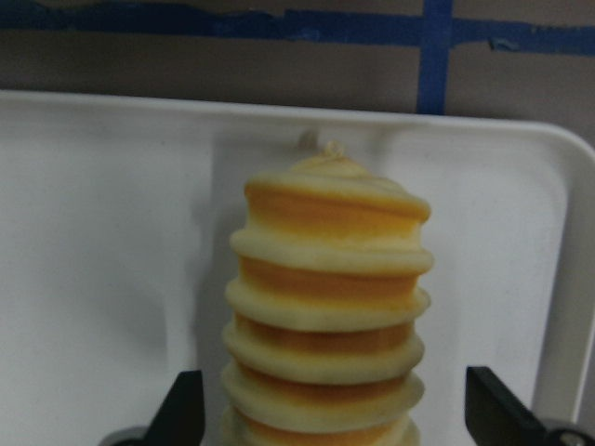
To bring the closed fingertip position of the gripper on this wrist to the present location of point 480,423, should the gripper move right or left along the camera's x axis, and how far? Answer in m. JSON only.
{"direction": "right", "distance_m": 0.044}

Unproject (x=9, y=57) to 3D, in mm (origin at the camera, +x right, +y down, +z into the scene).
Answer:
(-99, -57, 147)

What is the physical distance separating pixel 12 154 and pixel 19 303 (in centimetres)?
5.6

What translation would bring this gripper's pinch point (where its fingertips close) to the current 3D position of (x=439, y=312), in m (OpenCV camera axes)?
(0.042, -0.023, 0.007)

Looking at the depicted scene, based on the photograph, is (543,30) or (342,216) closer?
(342,216)

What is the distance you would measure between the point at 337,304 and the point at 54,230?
0.11m

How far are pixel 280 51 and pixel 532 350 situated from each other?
149 mm

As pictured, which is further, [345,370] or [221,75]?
[221,75]

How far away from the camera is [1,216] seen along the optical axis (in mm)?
156

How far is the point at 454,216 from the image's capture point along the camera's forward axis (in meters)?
0.16

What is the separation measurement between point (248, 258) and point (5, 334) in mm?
108

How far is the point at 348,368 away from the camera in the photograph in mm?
127

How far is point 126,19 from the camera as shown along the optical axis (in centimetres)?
14.6

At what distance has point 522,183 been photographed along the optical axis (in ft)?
0.52

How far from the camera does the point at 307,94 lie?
0.15 metres

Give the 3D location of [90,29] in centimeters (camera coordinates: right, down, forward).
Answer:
(-7.1, -6.6, 14.6)

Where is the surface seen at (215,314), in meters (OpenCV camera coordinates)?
(-0.032, 0.035, 0.166)

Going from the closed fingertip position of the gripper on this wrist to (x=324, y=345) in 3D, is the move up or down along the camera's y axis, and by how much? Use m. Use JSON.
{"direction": "up", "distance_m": 0.022}

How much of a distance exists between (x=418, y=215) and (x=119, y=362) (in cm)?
12.6

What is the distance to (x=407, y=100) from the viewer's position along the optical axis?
0.15m

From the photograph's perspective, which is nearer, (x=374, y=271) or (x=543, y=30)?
(x=374, y=271)

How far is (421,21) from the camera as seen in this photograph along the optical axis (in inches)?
5.82

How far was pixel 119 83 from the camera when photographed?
0.15 meters

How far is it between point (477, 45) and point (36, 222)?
0.555ft

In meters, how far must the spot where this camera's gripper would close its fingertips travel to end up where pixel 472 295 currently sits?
0.06
